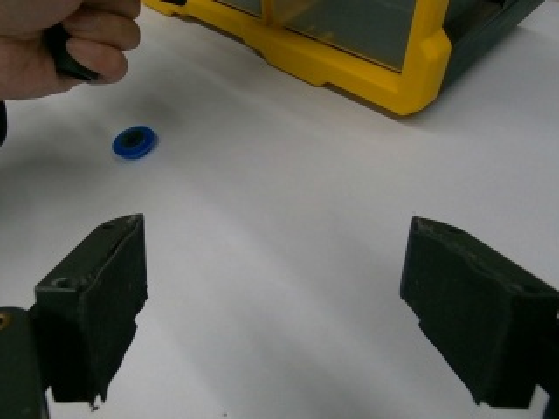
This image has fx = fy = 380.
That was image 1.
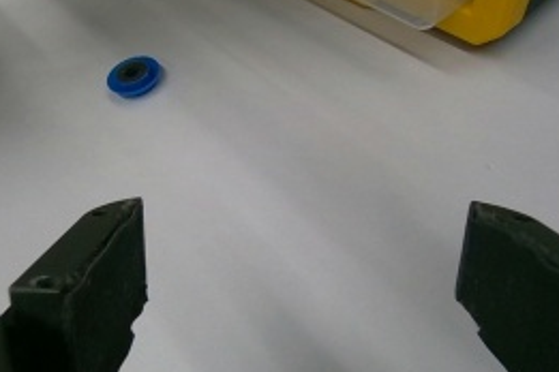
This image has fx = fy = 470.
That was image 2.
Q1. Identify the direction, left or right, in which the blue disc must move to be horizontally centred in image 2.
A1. right

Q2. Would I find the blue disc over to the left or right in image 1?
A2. left

